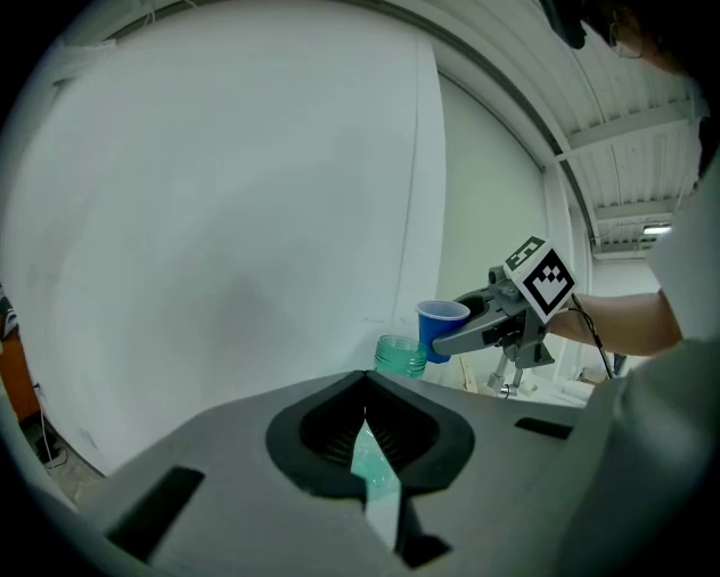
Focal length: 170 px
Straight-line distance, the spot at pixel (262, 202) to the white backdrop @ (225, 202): 0.067 meters.
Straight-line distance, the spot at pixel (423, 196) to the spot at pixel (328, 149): 0.214 meters.
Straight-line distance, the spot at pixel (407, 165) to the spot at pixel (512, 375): 0.650 meters.
